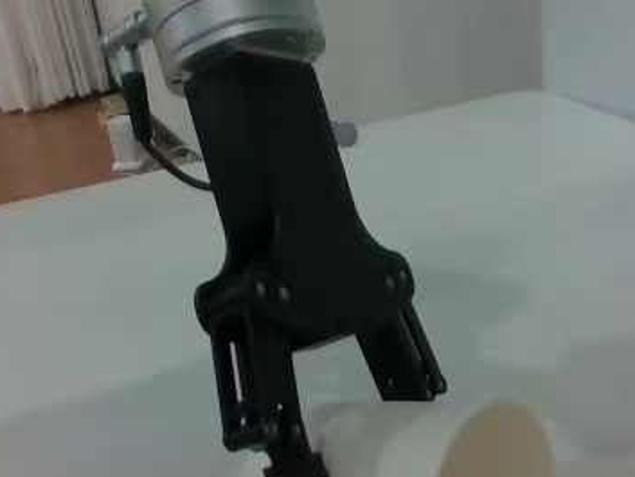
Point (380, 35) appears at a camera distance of 150.5 cm.
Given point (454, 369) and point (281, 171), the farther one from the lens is point (454, 369).
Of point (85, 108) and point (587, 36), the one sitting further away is point (85, 108).
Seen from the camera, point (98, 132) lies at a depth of 301.9 cm.
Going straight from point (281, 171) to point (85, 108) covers 305.0 cm.
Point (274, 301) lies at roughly 30.5 cm from the camera.
